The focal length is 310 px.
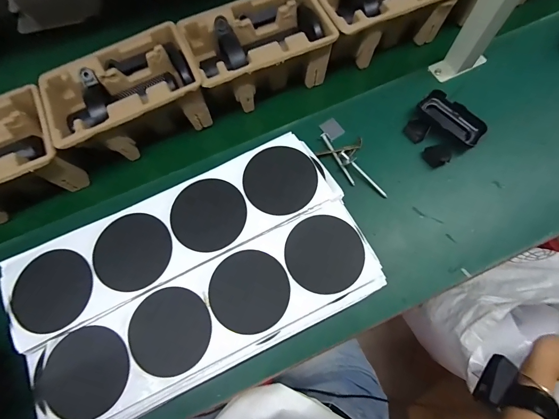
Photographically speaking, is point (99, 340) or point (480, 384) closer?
point (99, 340)

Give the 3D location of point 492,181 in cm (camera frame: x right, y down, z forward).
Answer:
(33.3, -4.4, 48.3)

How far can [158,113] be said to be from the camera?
503mm

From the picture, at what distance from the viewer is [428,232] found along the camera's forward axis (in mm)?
464

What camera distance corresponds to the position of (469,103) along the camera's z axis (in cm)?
52.7

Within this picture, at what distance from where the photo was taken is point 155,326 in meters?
0.360

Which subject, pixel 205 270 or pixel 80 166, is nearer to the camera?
pixel 205 270

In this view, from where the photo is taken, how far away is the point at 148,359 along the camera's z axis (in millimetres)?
348

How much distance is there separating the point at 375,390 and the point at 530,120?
0.527 m

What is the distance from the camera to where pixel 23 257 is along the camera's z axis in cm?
38.9

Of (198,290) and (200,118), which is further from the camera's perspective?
(200,118)

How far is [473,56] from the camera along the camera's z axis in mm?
511

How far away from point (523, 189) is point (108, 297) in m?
0.600

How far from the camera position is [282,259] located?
14.79 inches

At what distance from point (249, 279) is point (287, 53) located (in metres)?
0.334

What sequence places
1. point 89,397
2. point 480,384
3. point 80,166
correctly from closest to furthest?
point 89,397 < point 480,384 < point 80,166

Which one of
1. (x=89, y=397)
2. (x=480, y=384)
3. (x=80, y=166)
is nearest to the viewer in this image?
(x=89, y=397)

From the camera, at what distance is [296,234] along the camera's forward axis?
38.2cm

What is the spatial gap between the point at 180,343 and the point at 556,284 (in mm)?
634

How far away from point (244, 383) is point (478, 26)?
61.6 cm

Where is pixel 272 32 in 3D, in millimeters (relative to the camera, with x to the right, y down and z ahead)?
(-12, -296, 512)

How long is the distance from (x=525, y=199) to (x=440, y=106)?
0.634 feet

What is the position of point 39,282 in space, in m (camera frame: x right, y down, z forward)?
(-0.286, 0.087, 0.367)
